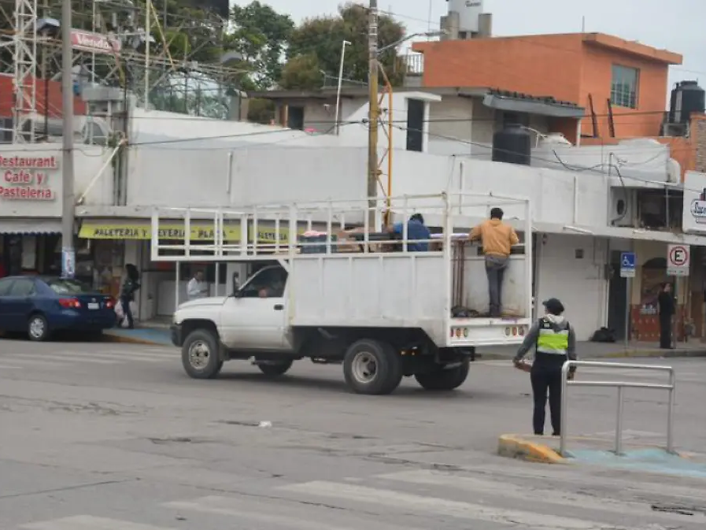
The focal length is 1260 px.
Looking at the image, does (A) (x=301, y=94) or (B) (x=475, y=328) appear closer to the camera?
(B) (x=475, y=328)

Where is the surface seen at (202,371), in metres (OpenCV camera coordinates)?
(-2.51, 1.78, 21.07)

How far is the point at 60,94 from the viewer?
4838 centimetres

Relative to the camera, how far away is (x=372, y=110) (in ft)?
95.9

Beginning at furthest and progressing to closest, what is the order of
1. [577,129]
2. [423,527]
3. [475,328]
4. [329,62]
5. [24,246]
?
1. [329,62]
2. [577,129]
3. [24,246]
4. [475,328]
5. [423,527]

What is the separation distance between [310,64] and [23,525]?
175ft

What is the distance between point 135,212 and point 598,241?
582 inches

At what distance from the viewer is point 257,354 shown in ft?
67.4

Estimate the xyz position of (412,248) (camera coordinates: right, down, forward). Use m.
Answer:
(0.89, -0.25, 19.00)

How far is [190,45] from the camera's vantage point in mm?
60245

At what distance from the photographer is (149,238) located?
3319 cm

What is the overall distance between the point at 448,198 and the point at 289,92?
86.8 feet

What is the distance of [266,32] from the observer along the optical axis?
254ft

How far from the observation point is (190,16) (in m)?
60.2

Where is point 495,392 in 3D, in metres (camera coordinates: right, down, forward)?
(2.36, 2.11, 20.75)

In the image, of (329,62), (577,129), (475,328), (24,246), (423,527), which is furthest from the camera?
(329,62)

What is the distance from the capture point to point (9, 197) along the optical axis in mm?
35687

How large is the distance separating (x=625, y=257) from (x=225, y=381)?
17.1m

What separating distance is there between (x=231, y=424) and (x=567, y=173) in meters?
24.2

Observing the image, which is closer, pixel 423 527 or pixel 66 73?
pixel 423 527

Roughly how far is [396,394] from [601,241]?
70.0ft

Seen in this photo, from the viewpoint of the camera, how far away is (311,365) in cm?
2540

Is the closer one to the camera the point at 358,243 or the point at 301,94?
the point at 358,243
